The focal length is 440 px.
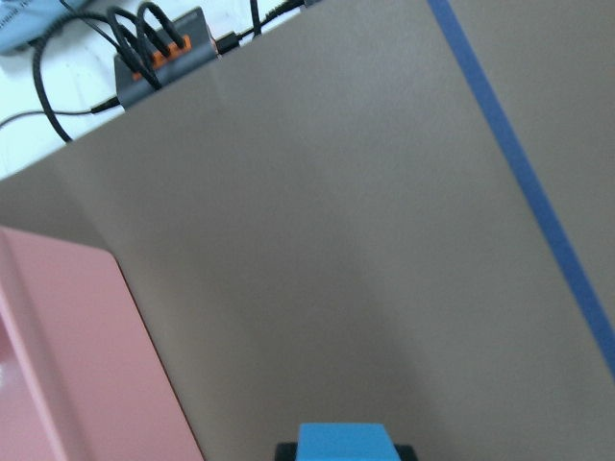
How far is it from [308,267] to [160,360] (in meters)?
0.108

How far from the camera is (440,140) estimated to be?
0.248 meters

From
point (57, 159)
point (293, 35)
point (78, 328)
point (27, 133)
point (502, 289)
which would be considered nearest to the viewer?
point (78, 328)

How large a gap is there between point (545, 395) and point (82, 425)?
21.8 centimetres

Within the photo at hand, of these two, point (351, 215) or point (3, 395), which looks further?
point (3, 395)

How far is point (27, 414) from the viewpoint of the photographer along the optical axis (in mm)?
285

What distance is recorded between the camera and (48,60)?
44.1cm

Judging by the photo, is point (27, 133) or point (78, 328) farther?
point (27, 133)

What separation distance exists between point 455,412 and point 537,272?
85 mm

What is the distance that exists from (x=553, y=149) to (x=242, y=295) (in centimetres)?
19.0

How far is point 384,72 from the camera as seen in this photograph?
259 mm

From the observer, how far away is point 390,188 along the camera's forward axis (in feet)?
0.826

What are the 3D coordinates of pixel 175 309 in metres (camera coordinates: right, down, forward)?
(-0.082, 0.049, 0.272)

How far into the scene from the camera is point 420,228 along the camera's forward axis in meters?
0.246

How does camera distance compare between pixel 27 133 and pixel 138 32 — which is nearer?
pixel 138 32

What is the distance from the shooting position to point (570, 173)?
0.763 ft

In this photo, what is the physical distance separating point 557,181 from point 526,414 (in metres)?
0.122

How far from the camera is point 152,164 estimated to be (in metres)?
0.285

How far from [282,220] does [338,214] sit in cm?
3.4

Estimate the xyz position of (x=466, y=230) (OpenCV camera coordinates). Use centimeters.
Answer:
(8.6, 0.1, 24.1)

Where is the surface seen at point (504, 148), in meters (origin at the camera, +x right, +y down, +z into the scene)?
(0.106, -0.044, 0.241)

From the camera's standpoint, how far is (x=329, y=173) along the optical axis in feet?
0.853

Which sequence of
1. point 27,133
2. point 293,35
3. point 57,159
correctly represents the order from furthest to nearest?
1. point 27,133
2. point 57,159
3. point 293,35
